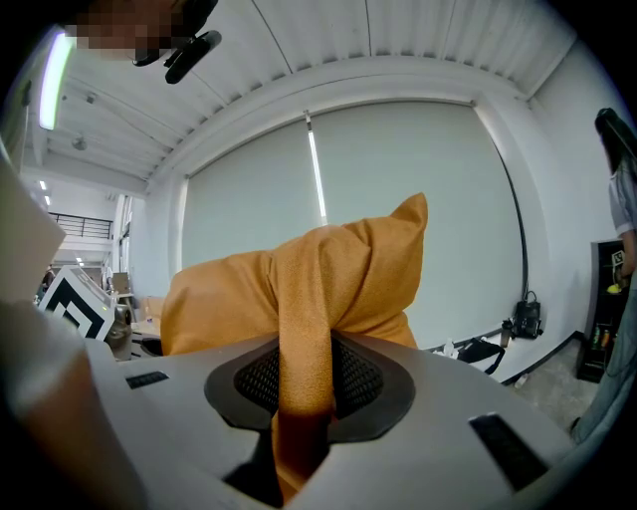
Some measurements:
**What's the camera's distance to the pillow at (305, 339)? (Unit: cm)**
8.5 cm

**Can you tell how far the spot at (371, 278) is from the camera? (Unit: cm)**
10.0 cm

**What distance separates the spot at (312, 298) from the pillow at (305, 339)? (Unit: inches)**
1.0 in

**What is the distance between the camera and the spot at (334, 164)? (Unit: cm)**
102.3 cm

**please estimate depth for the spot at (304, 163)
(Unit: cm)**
109.4 cm

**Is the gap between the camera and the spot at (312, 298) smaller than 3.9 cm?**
No

